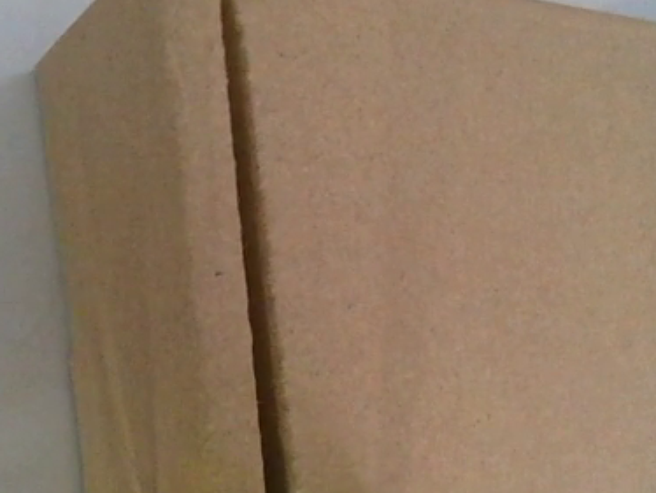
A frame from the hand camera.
The box @ <484, 218> closer than 5 centimeters to the lens? (yes/no) -> no
Report the depth value at the spot at <595, 302>. [centimeters] Roughly is fine. -> The spot at <595, 302> is at a depth of 13 centimeters.
How far do you reckon the box @ <484, 218> is from the spot at <551, 253> (centimeters)? Roughly is fine. -> The distance of the box @ <484, 218> from the spot at <551, 253> is about 2 centimeters.
What's the as-the-crow-flies distance from the spot at <595, 302> to the spot at <265, 411> (centimeters)? Roughly is fine. -> Between the spot at <595, 302> and the spot at <265, 411>, the distance is 7 centimeters.
